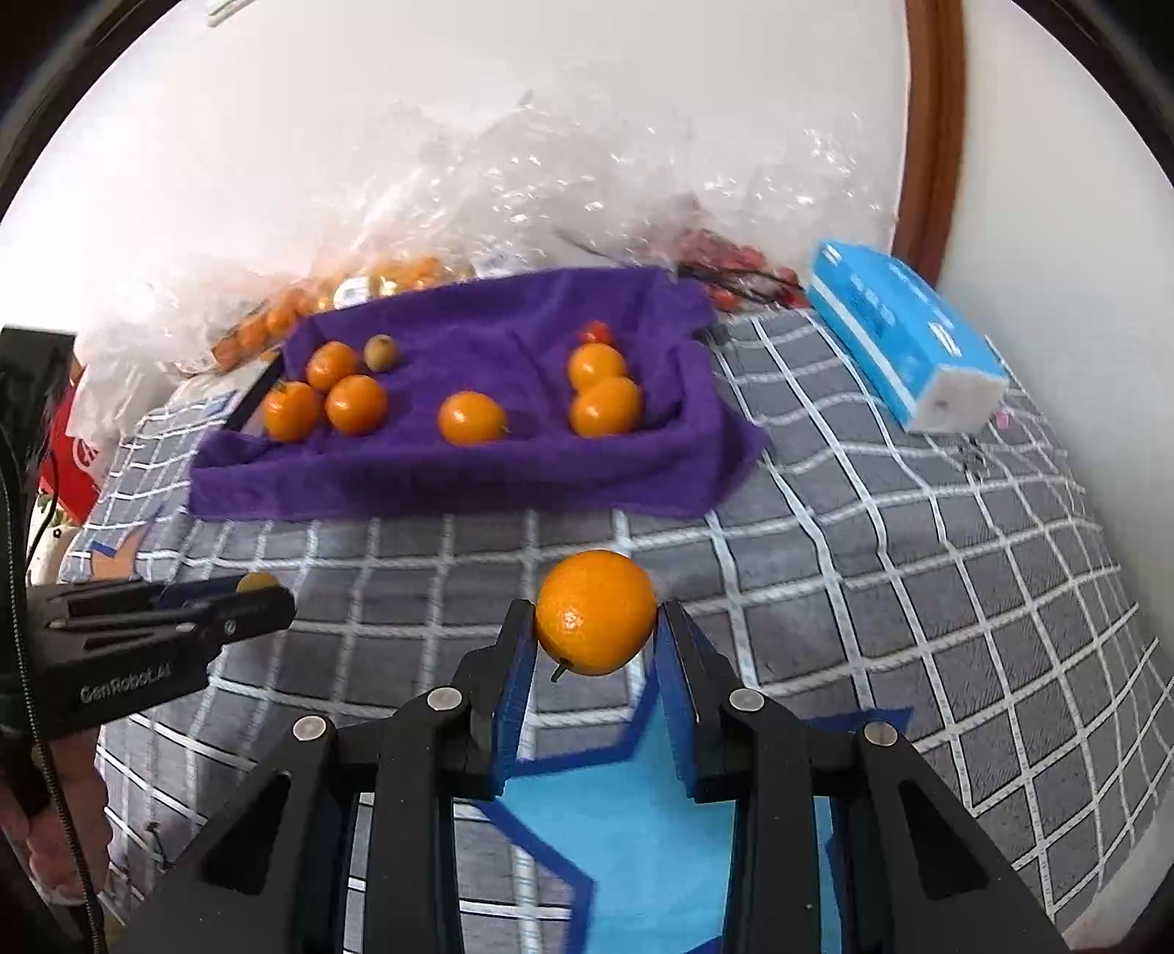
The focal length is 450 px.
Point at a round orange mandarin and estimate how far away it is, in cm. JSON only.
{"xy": [596, 611], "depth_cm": 10.5}
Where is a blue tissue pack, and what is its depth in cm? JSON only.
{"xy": [903, 346], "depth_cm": 20.9}
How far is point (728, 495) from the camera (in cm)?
20.8
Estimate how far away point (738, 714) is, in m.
0.07
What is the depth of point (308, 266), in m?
0.43
